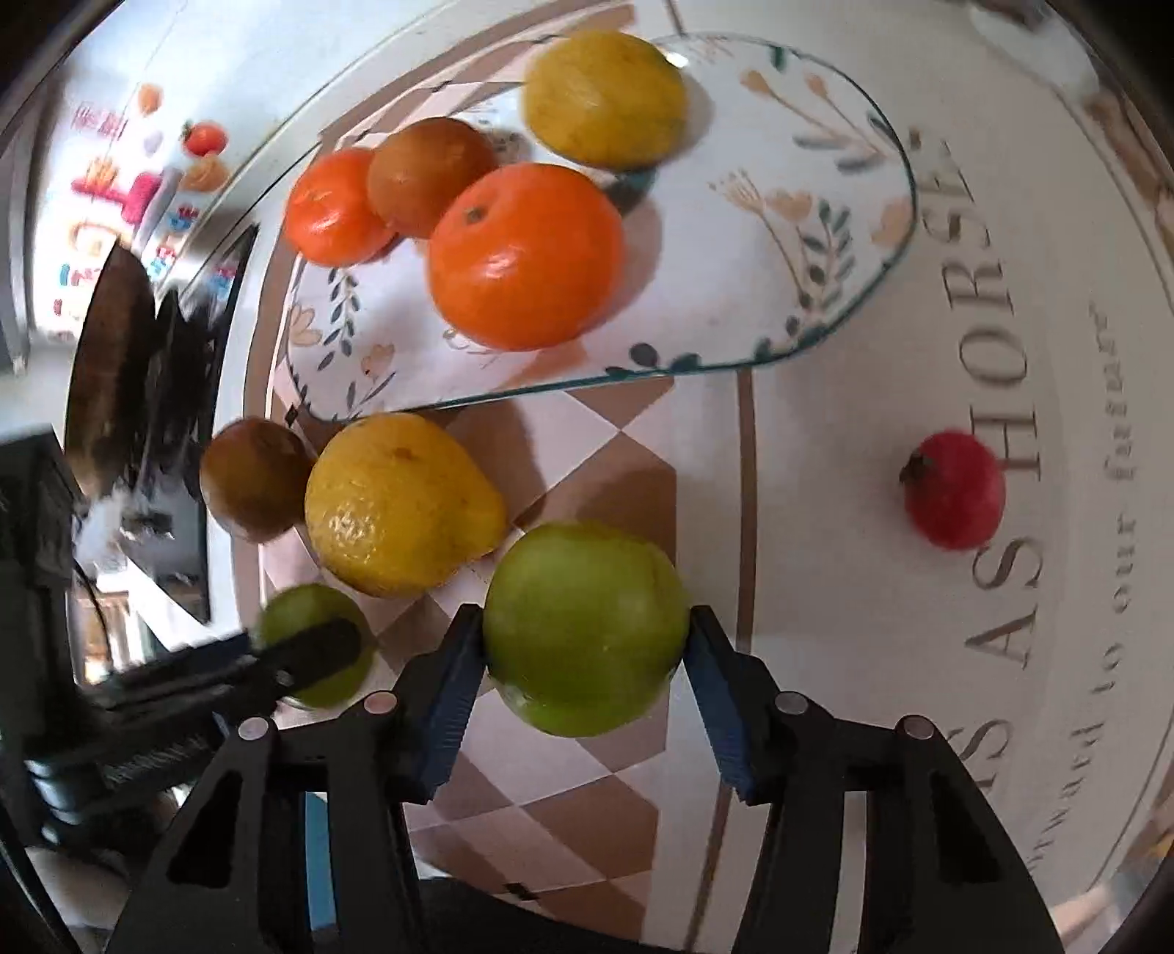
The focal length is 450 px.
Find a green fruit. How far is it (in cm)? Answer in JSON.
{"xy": [585, 604], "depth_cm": 9.8}
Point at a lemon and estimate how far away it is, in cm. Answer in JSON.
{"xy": [401, 508], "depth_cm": 12.0}
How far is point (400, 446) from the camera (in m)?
0.123
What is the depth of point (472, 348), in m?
0.160
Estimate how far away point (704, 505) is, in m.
0.134
